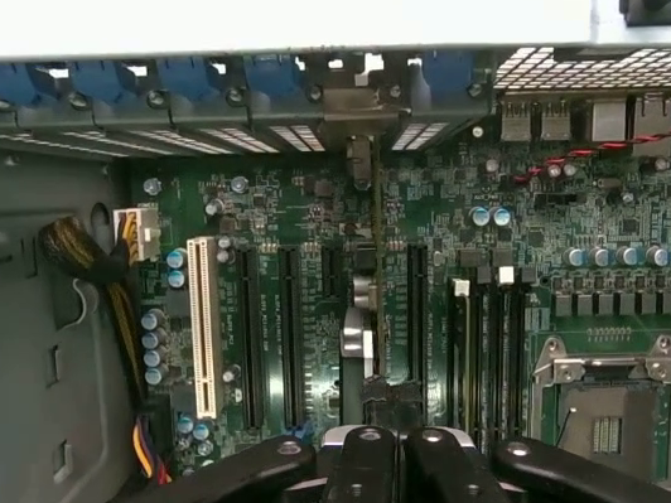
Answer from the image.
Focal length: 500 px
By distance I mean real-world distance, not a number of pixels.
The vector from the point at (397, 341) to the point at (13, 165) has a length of 0.172 m.
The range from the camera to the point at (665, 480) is 0.244 m.
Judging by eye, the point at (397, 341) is 0.242 m from the camera.
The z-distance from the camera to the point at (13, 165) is 0.171 m.
